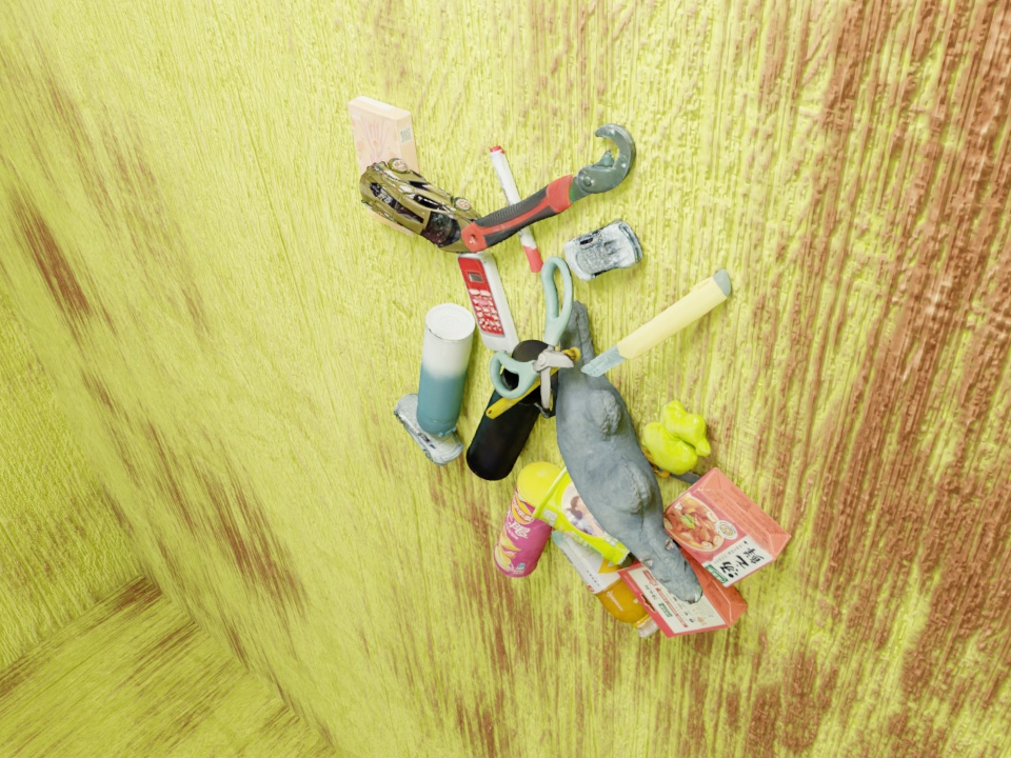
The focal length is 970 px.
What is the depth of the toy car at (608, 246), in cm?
99.6
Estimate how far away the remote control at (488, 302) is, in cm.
118.2
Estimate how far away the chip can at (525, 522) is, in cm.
134.5
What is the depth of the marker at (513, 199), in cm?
105.9
